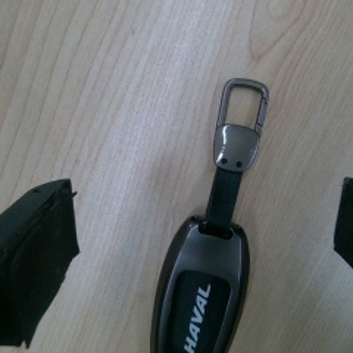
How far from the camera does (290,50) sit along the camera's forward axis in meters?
0.147

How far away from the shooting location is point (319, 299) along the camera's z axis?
16.0 cm

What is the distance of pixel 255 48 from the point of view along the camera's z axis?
14.9 cm

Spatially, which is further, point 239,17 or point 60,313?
point 60,313

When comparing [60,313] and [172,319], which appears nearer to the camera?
[172,319]

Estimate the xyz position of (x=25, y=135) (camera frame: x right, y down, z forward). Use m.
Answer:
(-0.079, -0.021, 0.164)

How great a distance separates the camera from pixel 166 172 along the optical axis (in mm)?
160

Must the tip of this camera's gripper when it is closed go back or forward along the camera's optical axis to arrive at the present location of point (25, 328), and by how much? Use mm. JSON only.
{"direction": "back", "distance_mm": 46}

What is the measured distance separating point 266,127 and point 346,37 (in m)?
0.052

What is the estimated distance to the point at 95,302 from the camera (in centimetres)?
17.2

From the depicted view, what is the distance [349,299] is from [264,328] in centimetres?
4.5

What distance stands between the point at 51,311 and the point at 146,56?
0.145 m

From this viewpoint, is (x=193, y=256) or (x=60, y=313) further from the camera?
(x=60, y=313)

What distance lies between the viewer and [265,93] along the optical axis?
0.480 ft

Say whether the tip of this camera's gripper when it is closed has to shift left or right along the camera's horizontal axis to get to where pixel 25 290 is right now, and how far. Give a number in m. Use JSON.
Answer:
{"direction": "left", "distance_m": 0.040}

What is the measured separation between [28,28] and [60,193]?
11.4cm

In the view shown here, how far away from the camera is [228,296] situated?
5.70 inches

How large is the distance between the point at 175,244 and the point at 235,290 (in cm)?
3.4

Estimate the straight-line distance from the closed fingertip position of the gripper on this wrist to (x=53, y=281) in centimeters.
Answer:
5.4

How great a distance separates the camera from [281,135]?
5.99 inches

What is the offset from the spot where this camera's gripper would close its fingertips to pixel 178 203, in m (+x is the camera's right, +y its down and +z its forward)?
(-0.006, 0.006, 0.047)

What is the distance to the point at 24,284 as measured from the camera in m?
0.067

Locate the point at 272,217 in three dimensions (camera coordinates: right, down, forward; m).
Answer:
(0.047, 0.020, 0.157)

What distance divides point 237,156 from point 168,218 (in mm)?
47

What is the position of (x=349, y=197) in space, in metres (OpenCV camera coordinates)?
(0.050, 0.006, 0.093)
